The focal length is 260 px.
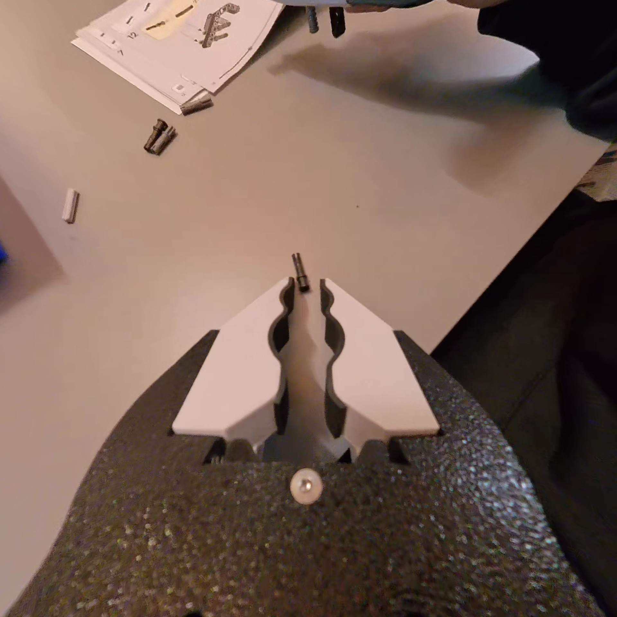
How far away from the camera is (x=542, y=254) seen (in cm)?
17.4

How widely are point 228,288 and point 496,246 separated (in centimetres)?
16.9

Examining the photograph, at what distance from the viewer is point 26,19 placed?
21.9cm

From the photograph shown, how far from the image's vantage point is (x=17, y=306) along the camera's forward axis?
0.148 m

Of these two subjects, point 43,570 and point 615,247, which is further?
point 615,247

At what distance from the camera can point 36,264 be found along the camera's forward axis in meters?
0.155

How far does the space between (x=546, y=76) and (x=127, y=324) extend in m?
0.355

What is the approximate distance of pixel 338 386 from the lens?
75 millimetres

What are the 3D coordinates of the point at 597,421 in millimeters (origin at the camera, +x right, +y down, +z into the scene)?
(143, 56, 128)

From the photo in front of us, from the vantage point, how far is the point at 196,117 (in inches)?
7.53

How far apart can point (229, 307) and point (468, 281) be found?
14.3 cm

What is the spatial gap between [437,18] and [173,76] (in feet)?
0.762

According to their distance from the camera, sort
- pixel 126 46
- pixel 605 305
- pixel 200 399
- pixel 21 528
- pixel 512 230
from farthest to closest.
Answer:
pixel 126 46 > pixel 512 230 > pixel 605 305 > pixel 21 528 > pixel 200 399

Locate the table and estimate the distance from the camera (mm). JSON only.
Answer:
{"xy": [334, 167], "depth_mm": 180}

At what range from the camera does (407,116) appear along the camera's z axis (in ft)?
0.637

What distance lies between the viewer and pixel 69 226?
163 millimetres

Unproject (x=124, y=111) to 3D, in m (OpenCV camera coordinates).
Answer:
(-0.136, -0.146, 0.191)

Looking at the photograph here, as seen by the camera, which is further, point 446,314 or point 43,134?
point 43,134

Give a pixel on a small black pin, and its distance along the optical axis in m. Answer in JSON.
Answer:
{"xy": [299, 272], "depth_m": 0.153}
